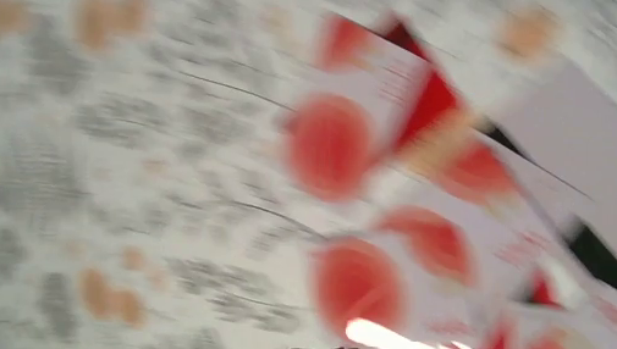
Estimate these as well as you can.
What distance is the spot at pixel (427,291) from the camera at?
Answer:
Approx. 23.7 cm
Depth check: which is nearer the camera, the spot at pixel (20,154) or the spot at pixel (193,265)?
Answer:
The spot at pixel (193,265)
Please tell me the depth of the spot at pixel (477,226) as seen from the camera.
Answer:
Approx. 22.1 cm
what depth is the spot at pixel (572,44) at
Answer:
Approx. 19.6 cm
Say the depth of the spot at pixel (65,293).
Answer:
Approx. 42.0 cm
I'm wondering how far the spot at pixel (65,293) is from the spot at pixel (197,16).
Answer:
Approx. 25.4 cm
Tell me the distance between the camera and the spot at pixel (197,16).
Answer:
Approx. 30.7 cm
